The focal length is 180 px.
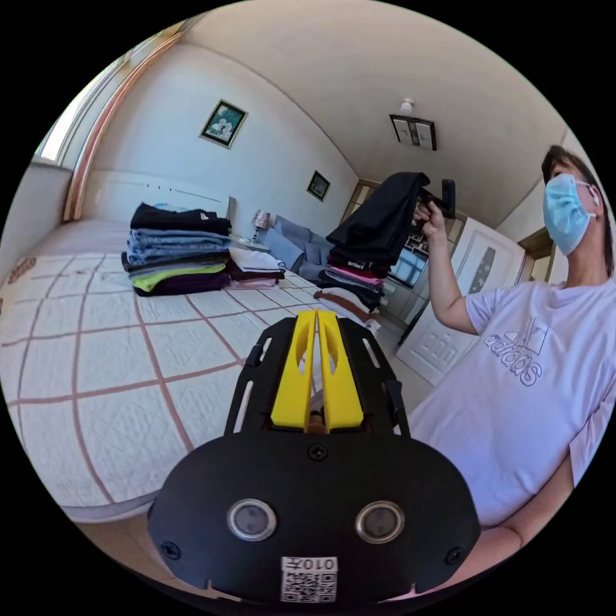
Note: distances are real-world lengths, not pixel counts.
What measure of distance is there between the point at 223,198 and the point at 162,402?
2942mm

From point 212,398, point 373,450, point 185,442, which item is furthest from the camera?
point 212,398

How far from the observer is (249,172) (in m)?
2.27

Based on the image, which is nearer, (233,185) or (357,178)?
(233,185)

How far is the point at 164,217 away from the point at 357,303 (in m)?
1.11

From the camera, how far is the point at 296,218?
3596 mm

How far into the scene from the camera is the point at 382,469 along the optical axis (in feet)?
0.13

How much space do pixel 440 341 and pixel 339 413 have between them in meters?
3.05

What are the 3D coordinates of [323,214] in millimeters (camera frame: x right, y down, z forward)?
(345, -2545, 4183)

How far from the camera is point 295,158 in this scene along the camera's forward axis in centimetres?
263.1

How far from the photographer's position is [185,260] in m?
0.63

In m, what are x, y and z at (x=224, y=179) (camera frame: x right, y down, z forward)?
(-1.281, -2.016, 2.070)

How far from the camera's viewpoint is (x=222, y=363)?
1.493ft

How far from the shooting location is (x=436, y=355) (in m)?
2.38

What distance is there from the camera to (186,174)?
5.286ft

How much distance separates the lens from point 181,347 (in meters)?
0.43

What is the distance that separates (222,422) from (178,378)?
14.7cm

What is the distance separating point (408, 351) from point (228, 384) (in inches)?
114.37

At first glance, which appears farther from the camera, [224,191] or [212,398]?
[224,191]

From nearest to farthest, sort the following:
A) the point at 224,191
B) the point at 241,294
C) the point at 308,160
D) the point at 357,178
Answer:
the point at 241,294
the point at 224,191
the point at 308,160
the point at 357,178

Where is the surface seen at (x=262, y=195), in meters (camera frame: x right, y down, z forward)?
(-0.836, -2.092, 2.700)

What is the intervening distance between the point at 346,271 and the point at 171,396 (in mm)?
1082

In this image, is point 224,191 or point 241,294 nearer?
point 241,294
